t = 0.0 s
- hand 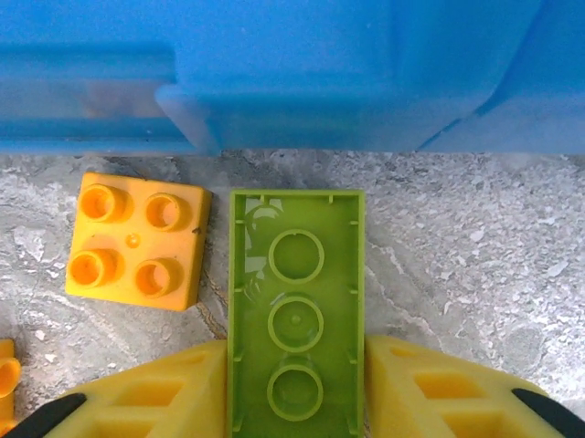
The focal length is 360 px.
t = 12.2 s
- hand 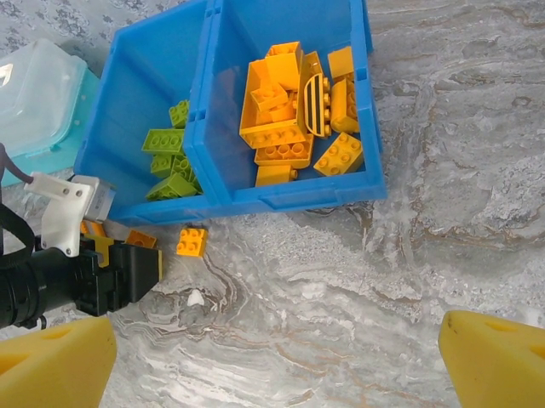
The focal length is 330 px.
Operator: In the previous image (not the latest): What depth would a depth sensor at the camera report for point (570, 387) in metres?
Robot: 0.093
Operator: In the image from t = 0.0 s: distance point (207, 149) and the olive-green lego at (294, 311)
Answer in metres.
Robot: 0.043
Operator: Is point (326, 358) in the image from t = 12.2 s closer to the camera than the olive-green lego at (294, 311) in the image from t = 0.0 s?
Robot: No
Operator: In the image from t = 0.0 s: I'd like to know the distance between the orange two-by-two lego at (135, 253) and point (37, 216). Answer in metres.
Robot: 0.035
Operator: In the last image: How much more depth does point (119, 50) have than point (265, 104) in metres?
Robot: 0.075
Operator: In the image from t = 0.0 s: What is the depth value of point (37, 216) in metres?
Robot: 0.099
